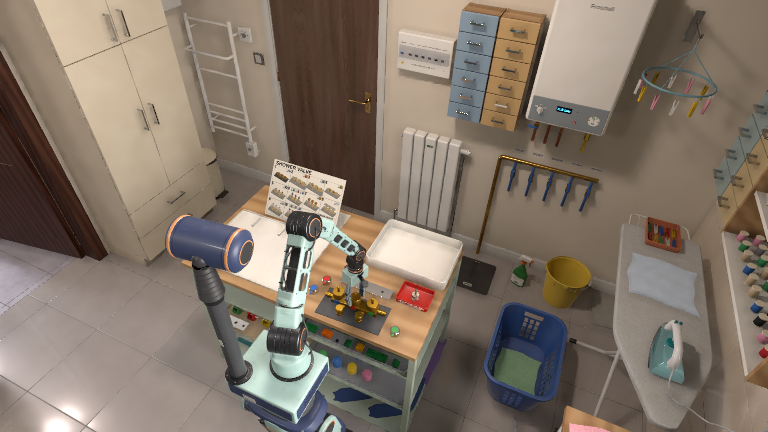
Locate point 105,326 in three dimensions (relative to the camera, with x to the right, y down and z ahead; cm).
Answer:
(-175.9, 69.8, 286.9)

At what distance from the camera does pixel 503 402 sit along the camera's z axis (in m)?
2.544

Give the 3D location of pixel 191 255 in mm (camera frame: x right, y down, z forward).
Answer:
(-483, 99, 1141)

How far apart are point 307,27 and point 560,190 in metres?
1.936

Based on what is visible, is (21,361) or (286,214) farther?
(21,361)

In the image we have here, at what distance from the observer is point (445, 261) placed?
2.214 m

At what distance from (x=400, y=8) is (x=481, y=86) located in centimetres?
66.1

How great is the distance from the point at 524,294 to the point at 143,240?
2.629 m

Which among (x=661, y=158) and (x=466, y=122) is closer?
(x=661, y=158)

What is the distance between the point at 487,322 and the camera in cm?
298.4

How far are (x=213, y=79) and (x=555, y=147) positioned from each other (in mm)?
2603

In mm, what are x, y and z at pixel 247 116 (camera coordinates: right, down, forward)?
(-1061, -774, 3533)

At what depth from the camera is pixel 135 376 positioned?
2.623 meters

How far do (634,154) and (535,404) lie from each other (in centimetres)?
148.6

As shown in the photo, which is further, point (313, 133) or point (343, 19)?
point (313, 133)

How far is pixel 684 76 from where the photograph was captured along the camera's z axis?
223.2cm

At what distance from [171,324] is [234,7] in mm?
2144

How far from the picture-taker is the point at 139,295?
3060 millimetres

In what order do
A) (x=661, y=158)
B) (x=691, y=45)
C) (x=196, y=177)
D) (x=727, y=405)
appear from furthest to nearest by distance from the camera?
1. (x=196, y=177)
2. (x=661, y=158)
3. (x=691, y=45)
4. (x=727, y=405)

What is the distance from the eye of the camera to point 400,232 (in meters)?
2.359

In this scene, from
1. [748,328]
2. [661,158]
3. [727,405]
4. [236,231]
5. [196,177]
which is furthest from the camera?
[196,177]

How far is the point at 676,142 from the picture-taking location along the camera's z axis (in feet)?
7.971

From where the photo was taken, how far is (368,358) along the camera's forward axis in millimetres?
2036
